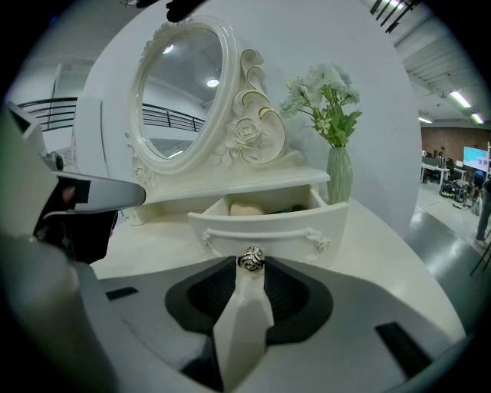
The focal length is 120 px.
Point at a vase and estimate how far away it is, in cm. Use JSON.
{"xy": [340, 170], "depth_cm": 18.5}
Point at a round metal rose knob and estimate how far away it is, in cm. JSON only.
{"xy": [251, 261], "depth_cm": 8.0}
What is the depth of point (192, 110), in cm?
404.4
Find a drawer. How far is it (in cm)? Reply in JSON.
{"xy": [309, 235], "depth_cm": 7.8}
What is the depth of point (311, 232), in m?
0.08
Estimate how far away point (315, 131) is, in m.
0.26
